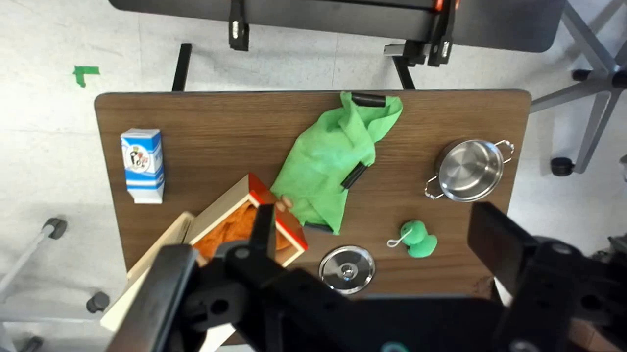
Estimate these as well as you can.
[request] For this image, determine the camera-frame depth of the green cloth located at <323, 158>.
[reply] approx. 0.506 metres
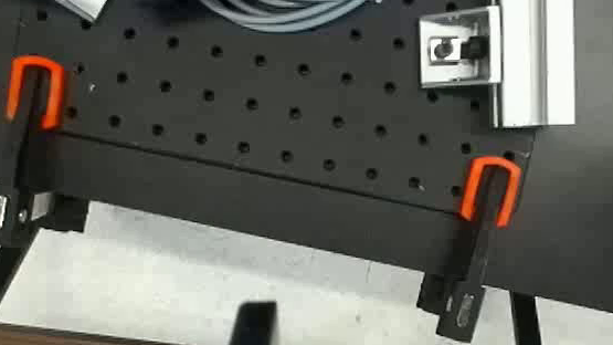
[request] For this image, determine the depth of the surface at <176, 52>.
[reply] approx. 0.479 metres
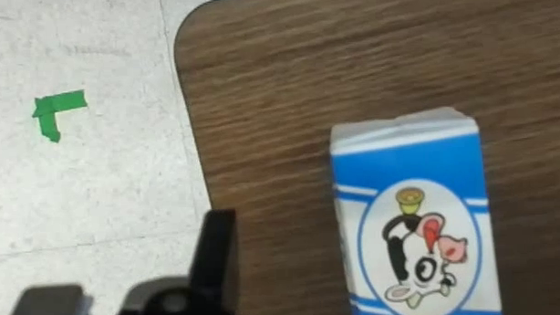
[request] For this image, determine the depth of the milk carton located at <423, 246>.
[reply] approx. 0.167 metres
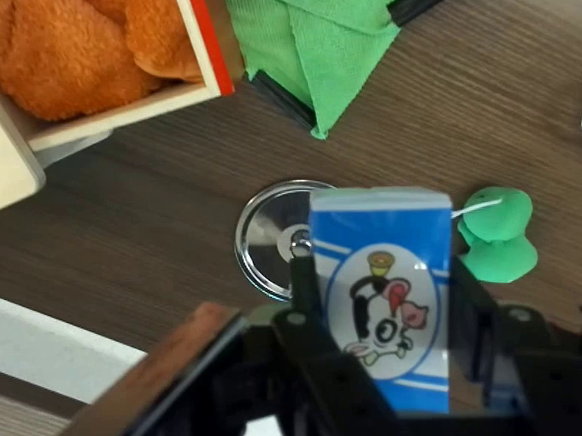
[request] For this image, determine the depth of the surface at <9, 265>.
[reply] approx. 0.422 metres
